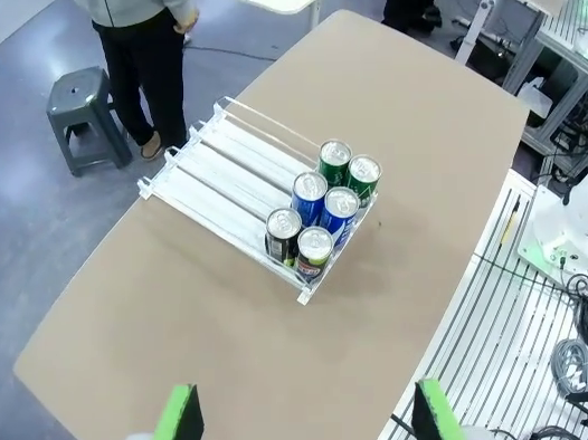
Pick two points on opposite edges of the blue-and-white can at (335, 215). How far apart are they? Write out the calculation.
Physical span ≈ 4.7 cm
Opposite edges: (323, 211), (353, 222)
Apparent span = √((353 − 323)² + (222 − 211)²) = 32 px
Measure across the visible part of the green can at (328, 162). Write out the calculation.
Physical span ≈ 4.5 cm
Opposite edges: (319, 160), (347, 166)
Apparent span = √((347 − 319)² + (166 − 160)²) = 29 px
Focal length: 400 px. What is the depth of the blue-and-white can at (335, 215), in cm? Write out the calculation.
Distance from the camera = focal length × physical span ÷ apparent span = 400 × 4.7 ÷ 32 = 58.8 cm
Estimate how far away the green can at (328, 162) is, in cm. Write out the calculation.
Distance from the camera = focal length × physical span ÷ apparent span = 400 × 4.5 ÷ 29 = 62.1 cm
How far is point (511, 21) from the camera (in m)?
2.508
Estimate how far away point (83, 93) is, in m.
1.400
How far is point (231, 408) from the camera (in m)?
0.604
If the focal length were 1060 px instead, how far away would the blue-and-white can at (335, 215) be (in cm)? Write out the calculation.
Distance from the camera = focal length × physical span ÷ apparent span = 1060 × 4.7 ÷ 32 = 155.7 cm
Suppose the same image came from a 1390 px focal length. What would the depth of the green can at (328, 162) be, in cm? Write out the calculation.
Distance from the camera = focal length × physical span ÷ apparent span = 1390 × 4.5 ÷ 29 = 215.7 cm
